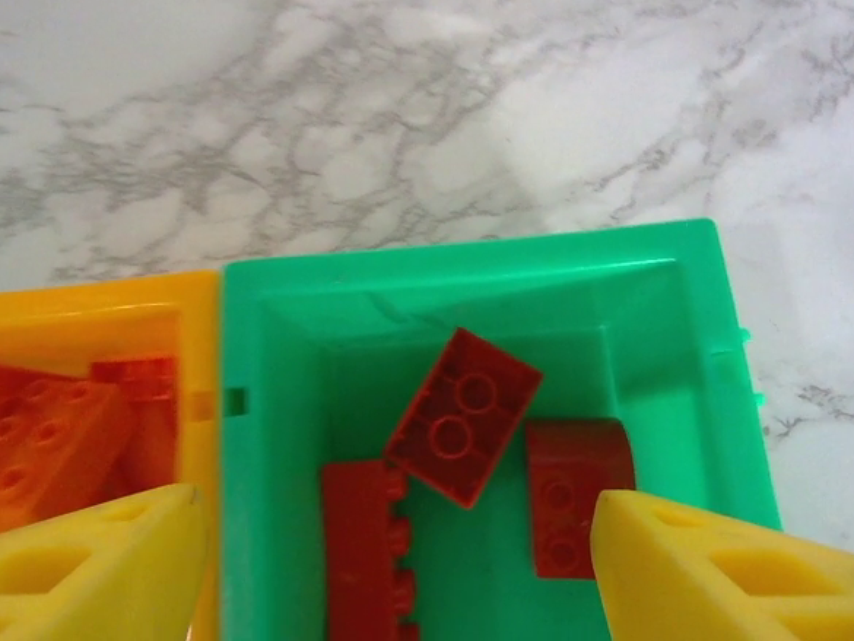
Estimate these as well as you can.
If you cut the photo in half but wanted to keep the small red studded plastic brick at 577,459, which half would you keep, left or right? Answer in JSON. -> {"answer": "right"}
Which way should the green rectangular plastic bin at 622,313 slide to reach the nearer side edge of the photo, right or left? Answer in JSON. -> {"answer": "right"}
